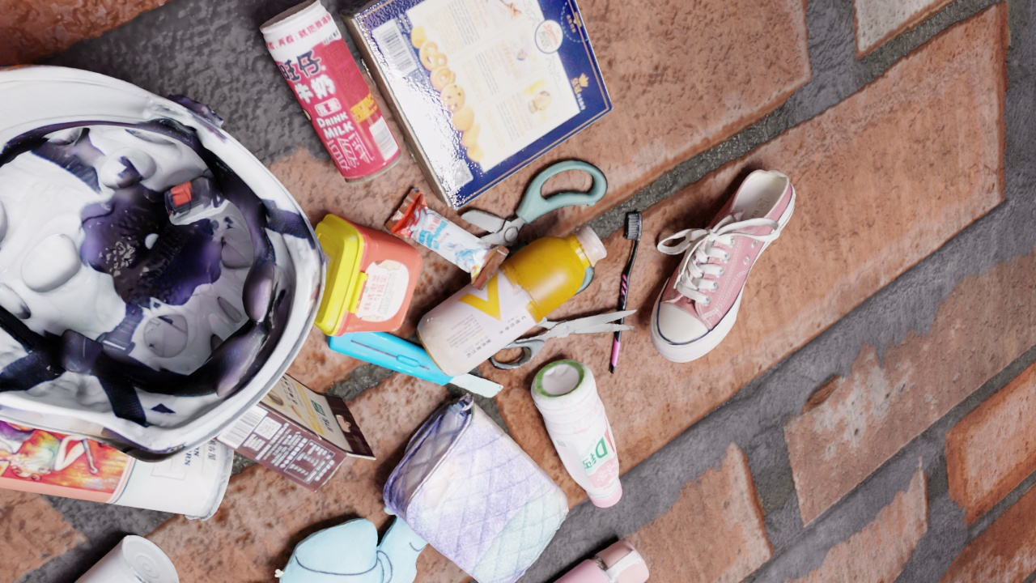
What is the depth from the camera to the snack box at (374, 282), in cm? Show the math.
Opposite edges: (334, 214), (334, 335)
Actual size across the line of sight ~ 10.3 cm
Size in pixels = 335 - 214 = 121 px
Focal length ~ 740 px
Depth = focal length * actual size / size in pixels = 740 * 10.3 / 121 = 63.0 cm
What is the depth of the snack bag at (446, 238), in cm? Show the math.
Opposite edges: (398, 207), (496, 271)
Actual size across the line of sight ~ 10.5 cm
Size in pixels = sqrt((496 - 398)**2 + (271 - 207)**2) = 117 px
Depth = focal length * actual size / size in pixels = 740 * 10.5 / 117 = 66.4 cm
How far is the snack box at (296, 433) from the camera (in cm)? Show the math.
Opposite edges: (261, 400), (375, 458)
Actual size across the line of sight ~ 10.6 cm
Size in pixels = sqrt((375 - 261)**2 + (458 - 400)**2) = 128 px
Depth = focal length * actual size / size in pixels = 740 * 10.6 / 128 = 61.3 cm
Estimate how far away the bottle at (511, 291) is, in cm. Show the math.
Opposite edges: (428, 354), (598, 236)
Actual size across the line of sight ~ 19.3 cm
Size in pixels = sqrt((598 - 428)**2 + (354 - 236)**2) = 207 px
Depth = focal length * actual size / size in pixels = 740 * 19.3 / 207 = 69.0 cm
